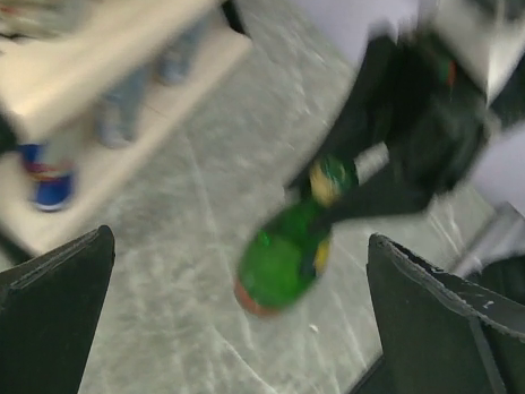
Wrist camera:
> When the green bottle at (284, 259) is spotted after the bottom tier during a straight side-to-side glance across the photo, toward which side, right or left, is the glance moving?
Right.
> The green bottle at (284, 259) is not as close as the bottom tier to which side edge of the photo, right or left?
Left.
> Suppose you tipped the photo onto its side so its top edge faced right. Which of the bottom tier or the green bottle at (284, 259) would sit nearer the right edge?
The bottom tier.
